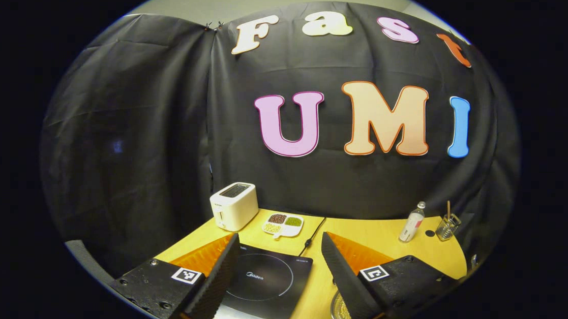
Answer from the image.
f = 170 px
* **estimated depth of the white toaster @ (234, 206):** 56.4 centimeters
* **estimated depth of the spot at pixel (266, 232):** 59.0 centimeters
* **estimated depth of the spot at pixel (292, 270):** 33.6 centimeters
